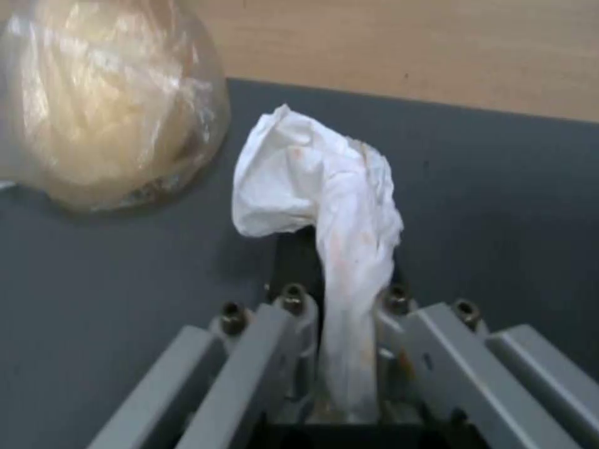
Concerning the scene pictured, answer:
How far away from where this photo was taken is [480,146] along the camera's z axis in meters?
0.16

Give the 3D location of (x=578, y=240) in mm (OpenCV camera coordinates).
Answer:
(113, 5, 122)

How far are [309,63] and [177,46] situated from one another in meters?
0.10

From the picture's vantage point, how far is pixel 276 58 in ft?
0.71

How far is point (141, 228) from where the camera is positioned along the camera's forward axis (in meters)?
0.12

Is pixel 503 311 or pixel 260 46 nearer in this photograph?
pixel 503 311

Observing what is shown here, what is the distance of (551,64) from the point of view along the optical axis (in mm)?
215

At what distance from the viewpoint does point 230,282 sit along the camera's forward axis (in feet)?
0.37

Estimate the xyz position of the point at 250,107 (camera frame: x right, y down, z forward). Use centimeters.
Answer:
(-2.8, -5.1, 17.7)

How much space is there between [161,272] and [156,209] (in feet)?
0.09

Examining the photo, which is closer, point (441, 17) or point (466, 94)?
point (466, 94)

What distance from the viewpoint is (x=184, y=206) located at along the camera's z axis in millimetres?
132

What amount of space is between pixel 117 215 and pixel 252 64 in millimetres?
123

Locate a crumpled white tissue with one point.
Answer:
(326, 187)

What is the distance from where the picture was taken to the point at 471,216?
130 millimetres

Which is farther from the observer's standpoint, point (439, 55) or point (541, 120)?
point (439, 55)

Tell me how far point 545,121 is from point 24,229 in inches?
10.26

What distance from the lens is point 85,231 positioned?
0.404 ft
